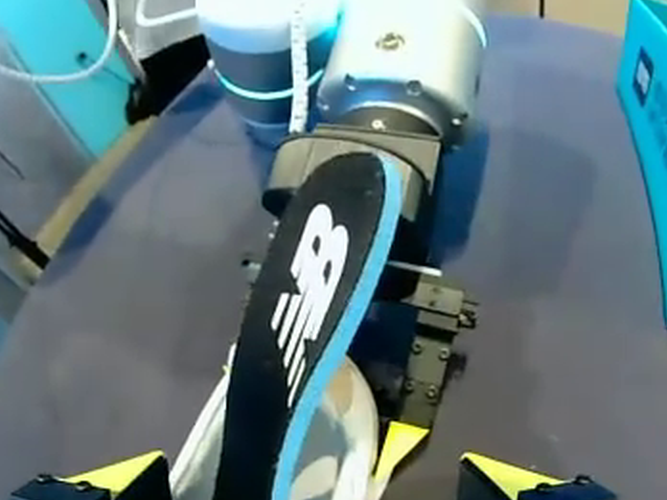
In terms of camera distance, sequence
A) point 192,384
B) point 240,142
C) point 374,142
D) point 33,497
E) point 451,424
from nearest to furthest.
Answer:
point 33,497
point 374,142
point 451,424
point 192,384
point 240,142

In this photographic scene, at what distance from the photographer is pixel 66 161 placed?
202.0cm

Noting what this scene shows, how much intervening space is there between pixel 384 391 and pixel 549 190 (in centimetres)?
22.9

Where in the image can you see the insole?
(298, 397)

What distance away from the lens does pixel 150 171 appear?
0.475 m

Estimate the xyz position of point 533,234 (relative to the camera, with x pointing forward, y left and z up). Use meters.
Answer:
(0.296, -0.160, 0.017)

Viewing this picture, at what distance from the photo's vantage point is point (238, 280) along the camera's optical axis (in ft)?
1.079

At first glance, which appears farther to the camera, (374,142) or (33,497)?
(374,142)

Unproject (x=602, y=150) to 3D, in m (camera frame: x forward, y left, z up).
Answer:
(0.339, -0.274, 0.113)

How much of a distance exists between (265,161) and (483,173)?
0.222 metres

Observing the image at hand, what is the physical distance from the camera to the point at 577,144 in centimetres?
35.0

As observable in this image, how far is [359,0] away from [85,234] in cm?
40.6

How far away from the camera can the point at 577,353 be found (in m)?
0.230

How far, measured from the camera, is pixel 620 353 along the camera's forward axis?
22.2 cm

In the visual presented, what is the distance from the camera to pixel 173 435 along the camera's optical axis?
255mm

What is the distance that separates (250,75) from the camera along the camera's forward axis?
0.954 feet

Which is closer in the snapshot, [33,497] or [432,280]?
[33,497]

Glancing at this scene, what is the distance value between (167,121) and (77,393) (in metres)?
0.415
